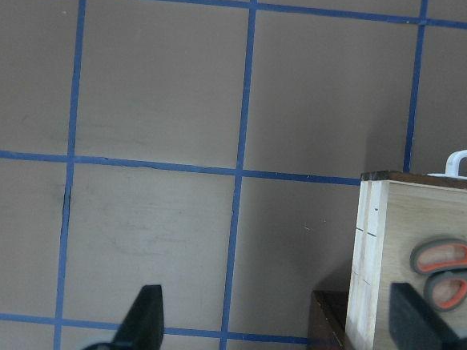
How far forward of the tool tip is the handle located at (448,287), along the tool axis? approx. 24.7 cm
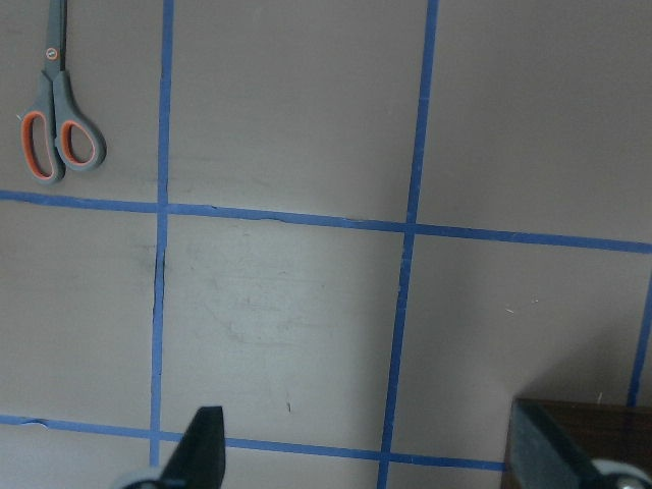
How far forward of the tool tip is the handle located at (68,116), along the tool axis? approx. 30.2 cm
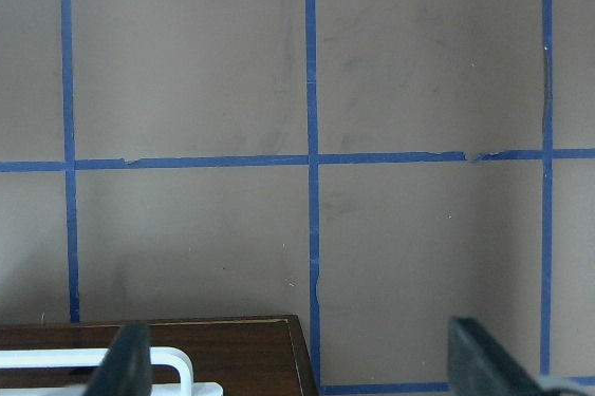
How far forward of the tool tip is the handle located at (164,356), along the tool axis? approx. 16.4 cm
